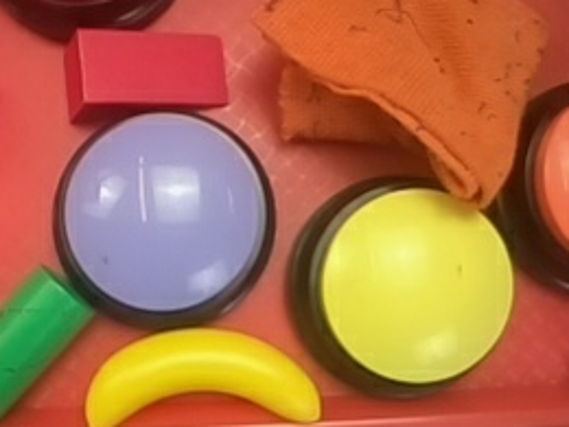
Dragging the yellow button near x=414, y=285 to the right in the image: away from the centre or toward the centre?
=> away from the centre
Viewed from the camera, which direction does the purple-blue dome button near x=165, y=215 move if it trades places with the yellow button near x=414, y=285: left or right?
=> right
If pixel rows were numbered from the bottom of the photo upward, which of the yellow button near x=414, y=285 or the red wedge-like block near x=143, y=71 would sit on a lower-numbered row?
=> the yellow button
Would sliding the green cylinder block near x=18, y=344 leftward in the image start closing the horizontal gap to the purple-blue dome button near x=165, y=215?
=> no
If your eyes travel down the frame, which of the red wedge-like block near x=143, y=71 or the purple-blue dome button near x=165, y=215 is the final one they meet?
=> the purple-blue dome button
In a mirror-image copy of the picture, is the green cylinder block near x=18, y=344 farther left than the red wedge-like block near x=143, y=71?
=> no
